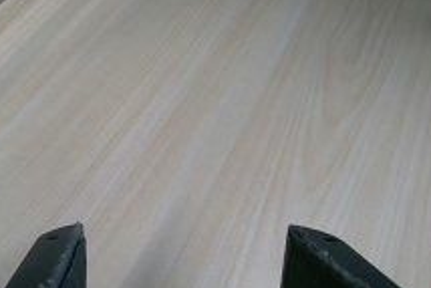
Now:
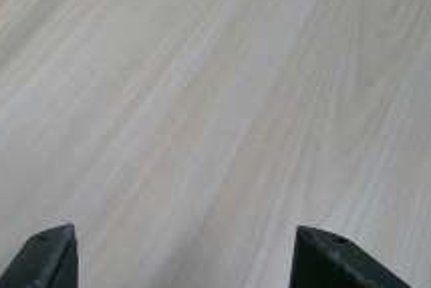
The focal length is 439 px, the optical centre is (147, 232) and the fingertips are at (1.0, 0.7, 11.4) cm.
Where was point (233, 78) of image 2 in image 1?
[209, 116]
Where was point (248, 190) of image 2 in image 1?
[222, 220]
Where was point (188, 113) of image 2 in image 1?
[167, 148]
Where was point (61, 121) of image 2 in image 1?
[47, 153]
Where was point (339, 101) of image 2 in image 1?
[306, 139]
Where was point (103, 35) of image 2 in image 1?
[89, 72]
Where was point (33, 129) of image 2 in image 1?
[21, 160]
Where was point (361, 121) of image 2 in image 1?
[327, 158]
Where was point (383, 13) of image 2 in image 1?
[347, 59]
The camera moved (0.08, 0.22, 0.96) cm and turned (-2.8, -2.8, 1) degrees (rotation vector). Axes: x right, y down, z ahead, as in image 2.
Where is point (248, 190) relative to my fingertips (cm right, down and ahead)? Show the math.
In image 1: (222, 220)
Lens distortion: small
Corrected for the turn = (222, 220) rotated by (2.8, 2.8, -1) degrees = (244, 197)
Parallax in y = 197 - 190 = 7 px, too small to triangulate
Depth by eye: about 16.3 cm
Right of the camera = (x - centre x) * depth / focal length = (248 - 147) * 16.3 / 439 = 3.8 cm
Down from the camera = (y - centre y) * depth / focal length = (190 - 232) * 16.3 / 439 = -1.6 cm
Offset = (right, down, depth) - fingertips = (3.8, -1.6, 16.3) - (1.0, 0.7, 11.4) = (2.8, -2.3, 4.9) cm
Would the fingertips close on that exact spot? no
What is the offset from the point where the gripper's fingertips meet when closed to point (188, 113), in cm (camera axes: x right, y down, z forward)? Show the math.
In image 1: (167, 148)
Lens distortion: small
Corrected for the turn = (167, 148) rotated by (2.8, 2.8, -1) degrees = (187, 125)
Parallax in y = 125 - 113 = 12 px
Pixels from centre = 125 - 232 = -107 px
Depth = (focal length * move down - pixels from centre * move ahead) / parallax = (439 * 0.22 - (-107) * 0.96) / 12 = (96.58 - (-102.72)) / 12 = 199.3 / 12 = 16.6 cm
Right of the camera = (x - centre x) * depth / focal length = (188 - 147) * 16.6 / 439 = 1.6 cm
Down from the camera = (y - centre y) * depth / focal length = (113 - 232) * 16.6 / 439 = -4.5 cm
Offset = (right, down, depth) - fingertips = (1.6, -4.5, 16.6) - (1.0, 0.7, 11.4) = (0.6, -5.2, 5.2) cm
Would the fingertips close on that exact spot? no
